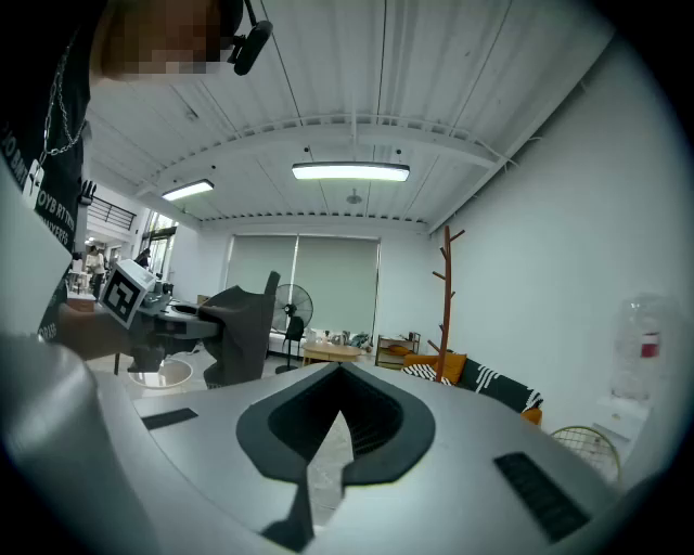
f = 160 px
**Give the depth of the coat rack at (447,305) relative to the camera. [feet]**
~2.5 feet.

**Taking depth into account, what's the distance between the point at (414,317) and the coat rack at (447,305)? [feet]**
~7.3 feet.

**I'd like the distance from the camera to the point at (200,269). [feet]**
~10.3 feet.

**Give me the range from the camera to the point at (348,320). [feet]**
~10.0 feet.

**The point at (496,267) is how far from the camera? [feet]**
~4.6 feet.

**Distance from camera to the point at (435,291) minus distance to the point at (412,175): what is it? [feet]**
~3.2 feet.

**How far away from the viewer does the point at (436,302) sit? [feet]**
~8.8 feet.

